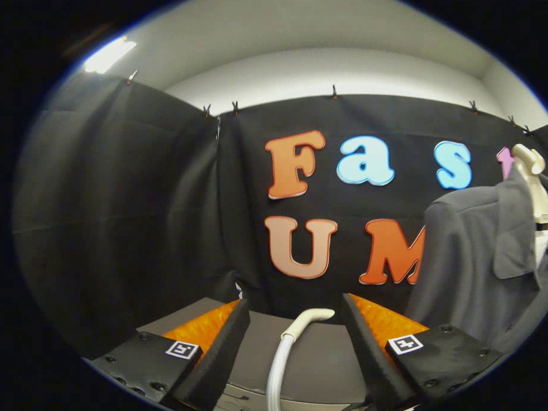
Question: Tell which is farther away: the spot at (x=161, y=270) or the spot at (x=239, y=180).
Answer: Of the two, the spot at (x=161, y=270) and the spot at (x=239, y=180), the farther is the spot at (x=239, y=180).

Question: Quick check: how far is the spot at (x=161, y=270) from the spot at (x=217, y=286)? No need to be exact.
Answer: The distance of the spot at (x=161, y=270) from the spot at (x=217, y=286) is about 37 cm.

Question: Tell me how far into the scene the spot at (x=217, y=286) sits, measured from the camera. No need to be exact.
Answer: The spot at (x=217, y=286) appears at a camera distance of 91 cm.

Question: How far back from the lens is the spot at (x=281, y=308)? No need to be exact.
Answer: The spot at (x=281, y=308) appears at a camera distance of 94 cm.

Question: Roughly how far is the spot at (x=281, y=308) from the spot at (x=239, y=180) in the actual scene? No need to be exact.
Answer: Going straight from the spot at (x=281, y=308) to the spot at (x=239, y=180) covers 83 cm.

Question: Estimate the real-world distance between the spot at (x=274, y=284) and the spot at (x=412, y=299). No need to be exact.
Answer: Going straight from the spot at (x=274, y=284) to the spot at (x=412, y=299) covers 87 cm.

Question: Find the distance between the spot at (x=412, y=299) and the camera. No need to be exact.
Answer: Seen from the camera, the spot at (x=412, y=299) lies at a depth of 17 cm.

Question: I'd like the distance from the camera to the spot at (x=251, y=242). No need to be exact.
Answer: From where the picture was taken, the spot at (x=251, y=242) is about 101 cm away.

